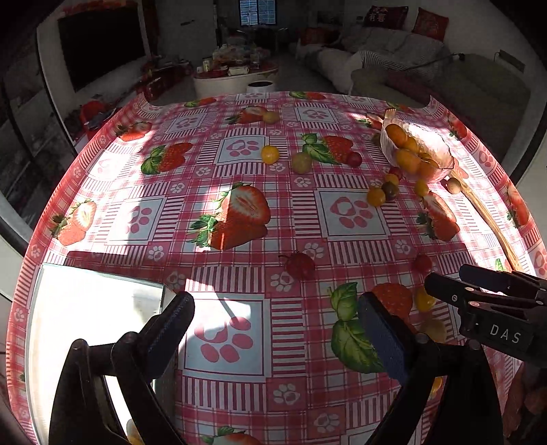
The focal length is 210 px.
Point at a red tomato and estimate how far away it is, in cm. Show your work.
Pixel: (301, 265)
Opposite edges: (295, 251), (303, 280)
Size in pixels = sqrt((303 - 295)^2 + (280 - 251)^2) = 30 px
True size ≈ 2.4 cm
Depth = focal length * true size / size in pixels = 210 * 2.4 / 30 = 16.8 cm
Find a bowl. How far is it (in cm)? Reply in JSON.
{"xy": [441, 171], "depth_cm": 20.0}
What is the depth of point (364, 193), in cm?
23.1
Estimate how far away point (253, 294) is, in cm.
16.8
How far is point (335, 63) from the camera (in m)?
1.354
